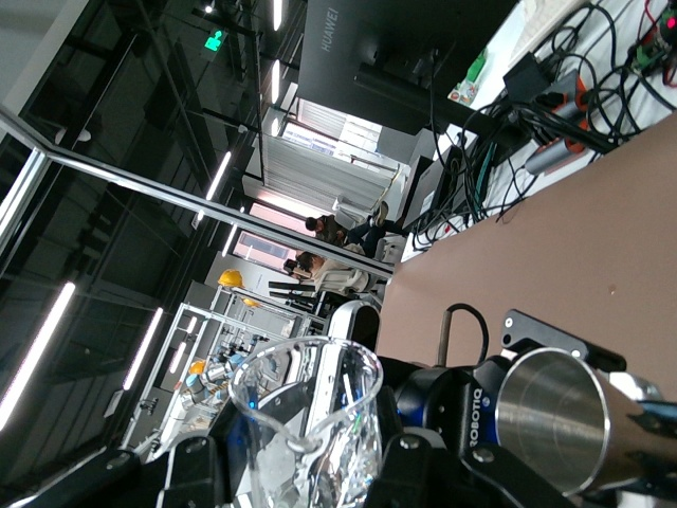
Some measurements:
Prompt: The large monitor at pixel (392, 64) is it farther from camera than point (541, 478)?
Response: yes

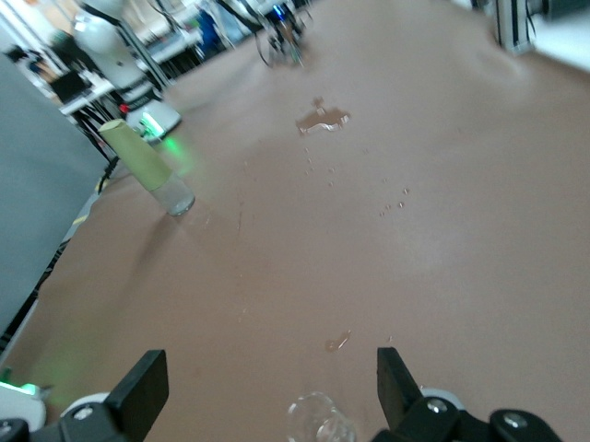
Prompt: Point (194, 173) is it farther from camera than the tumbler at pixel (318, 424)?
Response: yes

